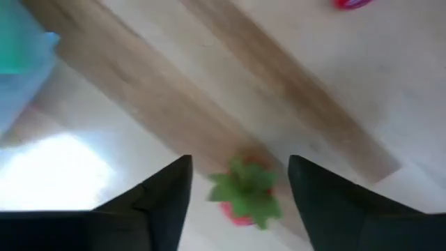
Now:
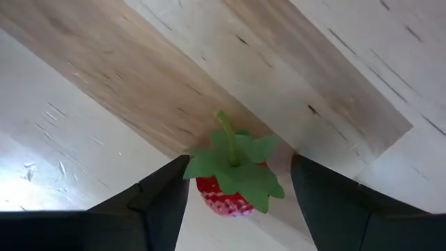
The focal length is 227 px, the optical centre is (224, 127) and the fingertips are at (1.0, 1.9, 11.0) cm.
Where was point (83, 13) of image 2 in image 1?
[138, 67]
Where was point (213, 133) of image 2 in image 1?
[232, 161]
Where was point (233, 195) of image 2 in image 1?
[243, 216]
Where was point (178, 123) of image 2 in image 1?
[208, 151]
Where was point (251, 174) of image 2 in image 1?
[258, 199]
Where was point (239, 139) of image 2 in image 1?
[252, 169]
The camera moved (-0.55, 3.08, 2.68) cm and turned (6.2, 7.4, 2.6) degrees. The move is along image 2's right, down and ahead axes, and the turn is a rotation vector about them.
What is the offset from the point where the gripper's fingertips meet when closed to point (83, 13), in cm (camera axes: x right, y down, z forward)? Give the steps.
In image 1: (138, 67)
Lens distortion: small
With the camera's turn undone = (138, 67) rotated by (-6.2, -7.4, -2.6) degrees = (103, 95)
Shift in y = 95 − 13 = 82 px
Pixels from centre = 95 − 127 = -32 px
Depth = (focal length × move down − pixels from centre × move ahead) / shift = (227 × 3.08 − (-32) × 2.68) / 82 = (699.16 − (-85.76)) / 82 = 784.92 / 82 = 9.6 cm
Right of the camera ≈ -6.1 cm
Down from the camera ≈ -4.9 cm
From the fingertips = (right, down, depth) − fingertips = (-6.1, -4.9, 9.6) − (1.0, 1.9, 11.0) = (-7.1, -6.8, -1.4) cm
Is that point where the fingertips would close? no
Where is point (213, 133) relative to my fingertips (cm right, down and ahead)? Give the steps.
In image 1: (232, 161)
Lens distortion: small
With the camera's turn undone = (232, 161) rotated by (-6.2, -7.4, -2.6) degrees = (205, 187)
Shift in y = 187 − 133 = 54 px
Pixels from centre = 187 − 127 = 60 px
Depth = (focal length × move down − pixels from centre × move ahead) / shift = (227 × 3.08 − 60 × 2.68) / 54 = (699.16 − 160.8) / 54 = 538.36 / 54 = 10.0 cm
Right of the camera = (x − centre x) × depth / focal length = (213 − 224) × 10.0 / 227 = -0.5 cm
Down from the camera = (y − centre y) × depth / focal length = (133 − 127) × 10.0 / 227 = 0.3 cm
From the fingertips = (right, down, depth) − fingertips = (-0.5, 0.3, 10.0) − (1.0, 1.9, 11.0) = (-1.5, -1.6, -1.0) cm
Is that point where the fingertips would close? no
